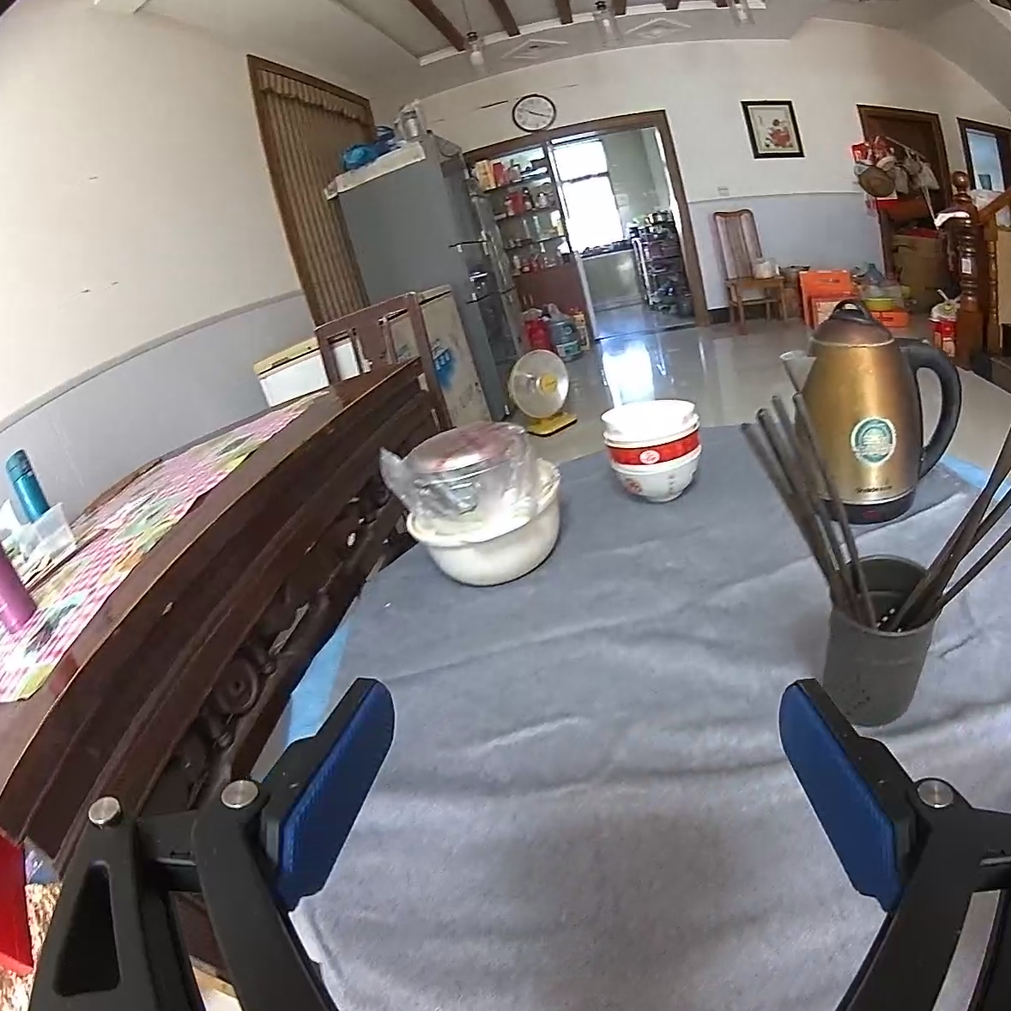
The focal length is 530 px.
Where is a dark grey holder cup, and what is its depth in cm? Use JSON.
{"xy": [876, 639], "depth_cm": 27.9}
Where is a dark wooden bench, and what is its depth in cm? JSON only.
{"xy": [181, 571], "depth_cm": 37.4}
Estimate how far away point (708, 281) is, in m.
4.12
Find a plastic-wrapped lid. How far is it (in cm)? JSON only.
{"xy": [490, 511], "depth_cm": 52.9}
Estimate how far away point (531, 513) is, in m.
0.54
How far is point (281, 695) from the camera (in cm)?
48.4
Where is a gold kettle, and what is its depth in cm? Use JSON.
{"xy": [872, 416], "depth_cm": 46.7}
